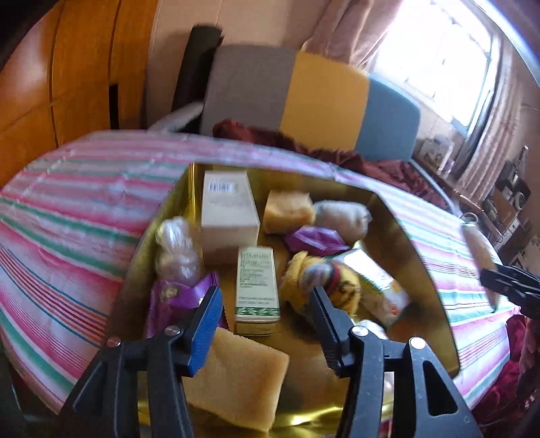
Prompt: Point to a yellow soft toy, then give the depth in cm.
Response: (304, 279), 14.7 cm

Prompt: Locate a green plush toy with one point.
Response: The camera can't see the green plush toy from here.

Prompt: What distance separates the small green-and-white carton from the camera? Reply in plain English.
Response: Maybe 15.2 cm.

